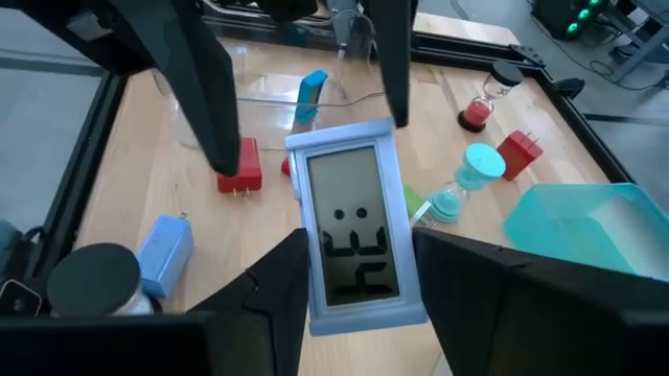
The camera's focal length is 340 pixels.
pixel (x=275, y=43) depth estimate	549 millimeters
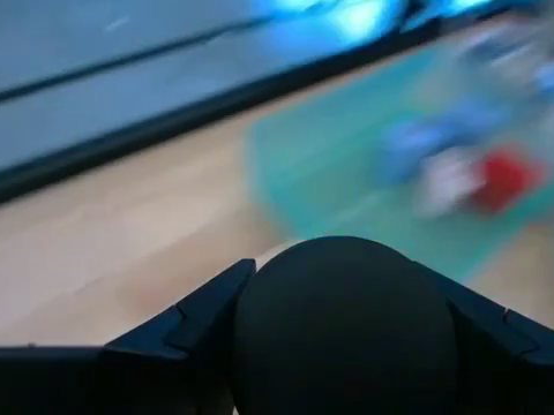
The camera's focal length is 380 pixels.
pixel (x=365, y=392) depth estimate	65 millimeters
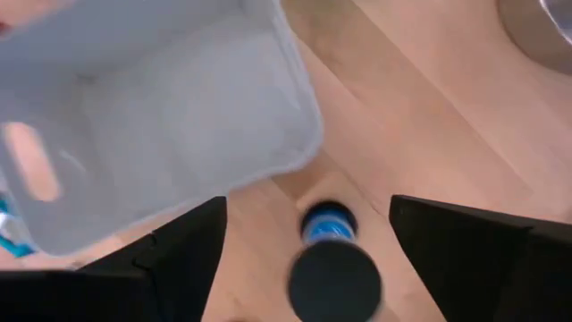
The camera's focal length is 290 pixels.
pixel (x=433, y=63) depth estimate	216 millimeters
